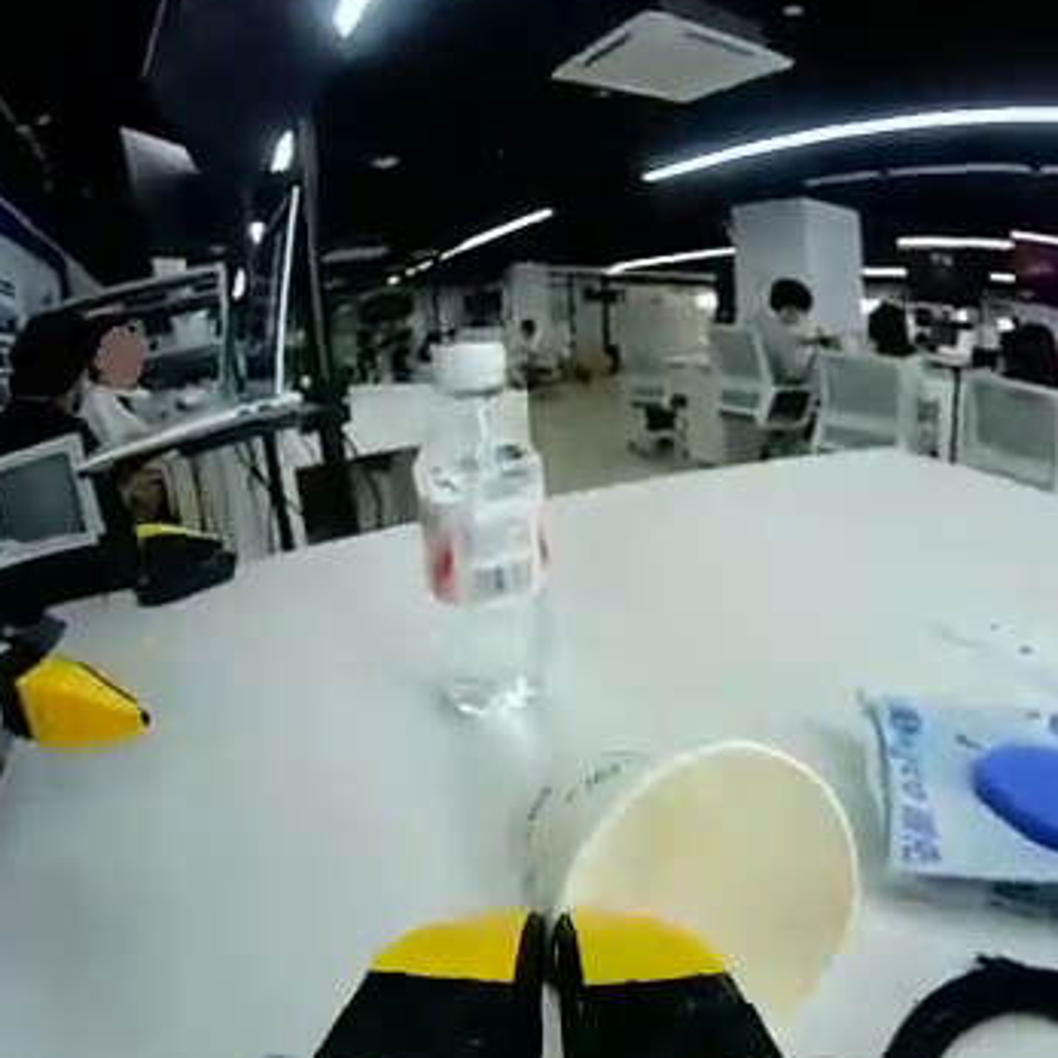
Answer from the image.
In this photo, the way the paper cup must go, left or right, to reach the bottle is left.
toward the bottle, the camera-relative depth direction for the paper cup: farther
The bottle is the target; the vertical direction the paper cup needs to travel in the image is up.
